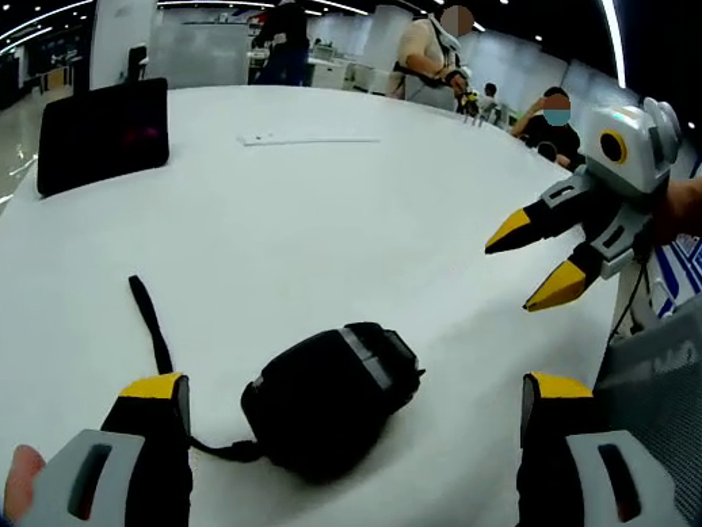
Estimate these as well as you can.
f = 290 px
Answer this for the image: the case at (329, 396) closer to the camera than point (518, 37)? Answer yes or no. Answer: yes
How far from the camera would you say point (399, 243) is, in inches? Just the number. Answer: 13
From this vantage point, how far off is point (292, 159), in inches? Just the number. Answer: 17
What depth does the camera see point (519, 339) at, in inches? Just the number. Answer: 10
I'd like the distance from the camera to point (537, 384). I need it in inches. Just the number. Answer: 3
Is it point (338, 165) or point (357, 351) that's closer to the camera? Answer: point (357, 351)
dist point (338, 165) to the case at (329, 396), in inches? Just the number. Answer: 16
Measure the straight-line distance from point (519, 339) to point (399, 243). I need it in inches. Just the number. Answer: 7
